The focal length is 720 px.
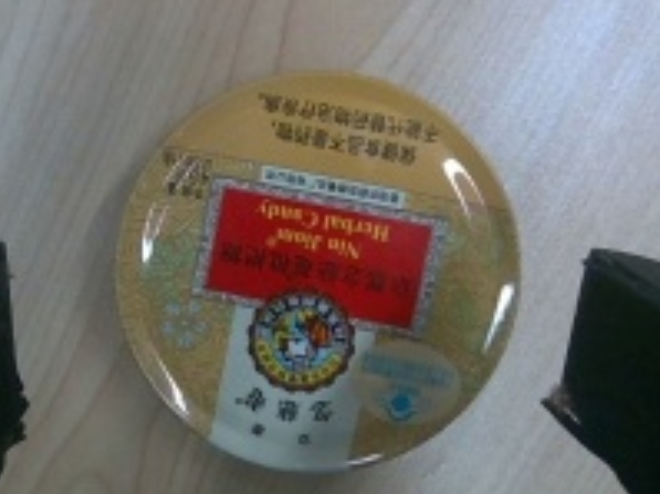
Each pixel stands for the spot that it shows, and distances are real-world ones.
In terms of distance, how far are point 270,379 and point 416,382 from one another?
0.99 inches

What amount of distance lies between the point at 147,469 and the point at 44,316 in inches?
1.54

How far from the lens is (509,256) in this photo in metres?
0.127

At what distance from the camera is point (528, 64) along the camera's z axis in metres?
0.149

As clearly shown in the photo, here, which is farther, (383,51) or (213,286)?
(383,51)

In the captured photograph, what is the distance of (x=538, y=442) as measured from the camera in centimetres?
15.4

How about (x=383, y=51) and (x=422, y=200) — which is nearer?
(x=422, y=200)

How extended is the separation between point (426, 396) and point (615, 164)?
62 millimetres

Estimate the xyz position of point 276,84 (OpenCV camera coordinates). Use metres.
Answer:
(-0.009, -0.027, 0.123)

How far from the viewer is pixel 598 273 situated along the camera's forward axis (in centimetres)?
9.5

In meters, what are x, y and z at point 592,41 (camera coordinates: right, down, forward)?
(0.050, -0.040, 0.150)

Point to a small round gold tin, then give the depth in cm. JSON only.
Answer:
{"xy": [320, 270], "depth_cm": 12.5}

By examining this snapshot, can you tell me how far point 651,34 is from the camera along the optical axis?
0.493ft

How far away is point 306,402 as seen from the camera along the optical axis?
126 millimetres

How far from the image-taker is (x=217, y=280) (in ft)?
0.405

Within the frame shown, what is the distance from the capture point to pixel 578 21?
14.9 cm

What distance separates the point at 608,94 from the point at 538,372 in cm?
5.7

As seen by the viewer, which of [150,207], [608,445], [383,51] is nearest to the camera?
[608,445]
